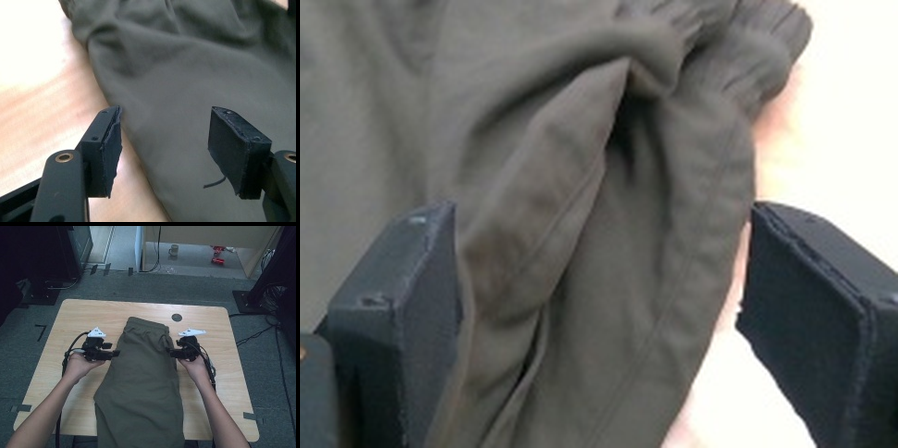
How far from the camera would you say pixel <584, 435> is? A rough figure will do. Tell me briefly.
Pixel <584, 435> sits about 0.14 m away.
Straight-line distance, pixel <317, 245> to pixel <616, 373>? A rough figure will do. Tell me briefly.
About 0.10 m apart.
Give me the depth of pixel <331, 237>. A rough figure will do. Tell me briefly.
Approximately 0.17 m.
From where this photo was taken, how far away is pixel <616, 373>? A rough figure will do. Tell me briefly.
The depth is 0.15 m.
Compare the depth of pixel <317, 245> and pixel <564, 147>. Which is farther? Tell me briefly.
Pixel <317, 245> is further away.
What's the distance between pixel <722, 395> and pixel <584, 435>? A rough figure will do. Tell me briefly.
0.04 m or so.
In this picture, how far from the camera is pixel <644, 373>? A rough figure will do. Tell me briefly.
0.15 m or so.
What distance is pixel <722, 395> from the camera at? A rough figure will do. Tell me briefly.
0.15 m from the camera.
